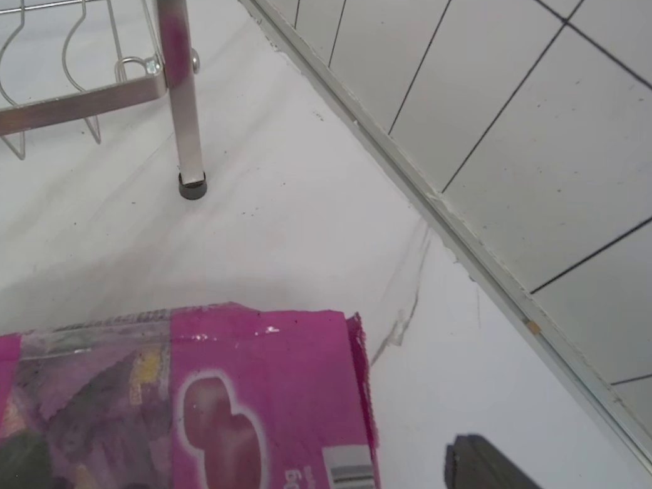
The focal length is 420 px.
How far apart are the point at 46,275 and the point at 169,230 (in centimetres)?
6.5

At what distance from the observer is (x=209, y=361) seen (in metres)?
0.14

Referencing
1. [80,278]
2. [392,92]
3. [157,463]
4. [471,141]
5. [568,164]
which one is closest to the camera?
[157,463]

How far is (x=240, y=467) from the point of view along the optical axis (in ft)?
0.41

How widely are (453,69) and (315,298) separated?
15.8 cm

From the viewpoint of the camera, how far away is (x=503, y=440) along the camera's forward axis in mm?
212

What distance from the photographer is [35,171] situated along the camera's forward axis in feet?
0.71

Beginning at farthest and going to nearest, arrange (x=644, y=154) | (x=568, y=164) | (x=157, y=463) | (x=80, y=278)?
(x=568, y=164) → (x=644, y=154) → (x=80, y=278) → (x=157, y=463)

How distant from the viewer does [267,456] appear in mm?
130

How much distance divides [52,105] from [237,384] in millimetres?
118

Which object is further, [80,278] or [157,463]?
[80,278]

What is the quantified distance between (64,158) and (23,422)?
0.525 feet

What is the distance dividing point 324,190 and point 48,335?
0.537 ft

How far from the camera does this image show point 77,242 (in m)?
0.20

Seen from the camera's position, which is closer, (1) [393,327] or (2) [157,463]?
(2) [157,463]

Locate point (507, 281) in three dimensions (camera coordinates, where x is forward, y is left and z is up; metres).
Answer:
(0.305, -0.115, -0.022)

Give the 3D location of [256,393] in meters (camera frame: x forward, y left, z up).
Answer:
(0.139, 0.024, -0.045)

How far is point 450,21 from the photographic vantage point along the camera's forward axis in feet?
0.84

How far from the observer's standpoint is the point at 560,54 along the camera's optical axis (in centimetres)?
22.4

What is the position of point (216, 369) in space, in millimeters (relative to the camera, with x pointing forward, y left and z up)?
(139, 38, -39)

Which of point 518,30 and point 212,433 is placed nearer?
point 212,433

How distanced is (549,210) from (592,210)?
2.2cm

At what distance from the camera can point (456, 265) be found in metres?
0.25
